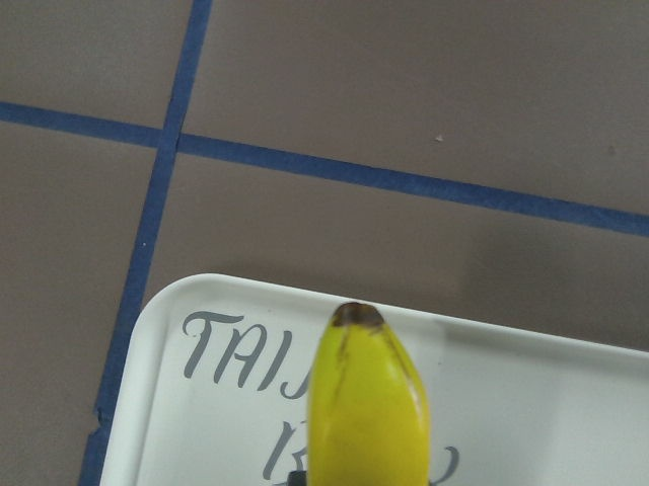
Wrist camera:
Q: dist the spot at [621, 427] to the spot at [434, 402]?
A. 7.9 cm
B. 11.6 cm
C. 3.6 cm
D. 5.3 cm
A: A
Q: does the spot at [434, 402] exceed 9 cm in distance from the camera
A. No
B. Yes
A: B
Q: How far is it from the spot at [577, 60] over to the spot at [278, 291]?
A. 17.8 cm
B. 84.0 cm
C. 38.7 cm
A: A
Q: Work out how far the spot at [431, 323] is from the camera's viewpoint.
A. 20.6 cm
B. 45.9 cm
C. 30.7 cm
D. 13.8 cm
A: A
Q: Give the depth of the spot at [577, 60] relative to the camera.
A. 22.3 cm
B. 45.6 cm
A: A
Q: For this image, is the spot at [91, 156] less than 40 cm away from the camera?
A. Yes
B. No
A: A
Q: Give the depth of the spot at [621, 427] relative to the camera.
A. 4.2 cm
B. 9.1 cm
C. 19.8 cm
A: C
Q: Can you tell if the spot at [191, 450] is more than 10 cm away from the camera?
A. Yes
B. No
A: A
